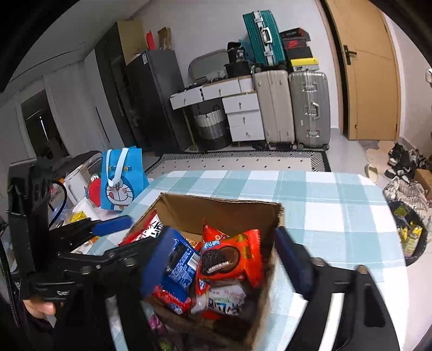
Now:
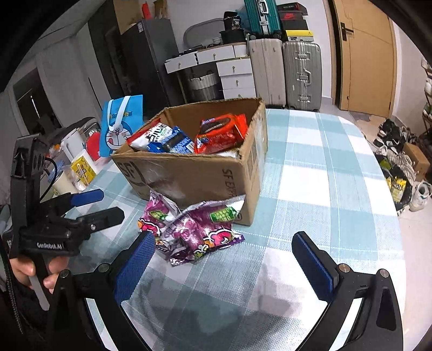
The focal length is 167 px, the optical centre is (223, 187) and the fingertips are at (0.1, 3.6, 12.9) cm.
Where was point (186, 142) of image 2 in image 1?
[187, 257]
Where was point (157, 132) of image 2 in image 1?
[154, 234]
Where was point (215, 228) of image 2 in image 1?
out of view
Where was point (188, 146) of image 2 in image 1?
[190, 262]
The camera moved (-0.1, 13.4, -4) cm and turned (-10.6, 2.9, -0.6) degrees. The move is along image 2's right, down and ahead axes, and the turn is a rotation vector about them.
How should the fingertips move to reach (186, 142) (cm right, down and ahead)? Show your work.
Match in image 1: (187, 257)
Lens distortion: too large to triangulate
Estimated depth ≈ 26.9 cm
Right of the camera ≈ -6.3 cm
Down from the camera ≈ -7.6 cm
Offset = (right, down, depth) - fingertips = (-6.3, -7.6, 26.9) - (0.1, 3.6, 12.9) = (-6.4, -11.2, 14.0) cm
If I closed now, would that point be between the fingertips? no
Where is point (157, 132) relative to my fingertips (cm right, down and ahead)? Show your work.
Match in image 1: (154, 234)
Lens distortion: too large to triangulate
Estimated depth ≈ 27.3 cm
Right of the camera ≈ -12.2 cm
Down from the camera ≈ -10.0 cm
Offset = (right, down, depth) - fingertips = (-12.2, -10.0, 27.3) - (0.1, 3.6, 12.9) = (-12.3, -13.6, 14.4) cm
If I closed now, would that point be between the fingertips? no
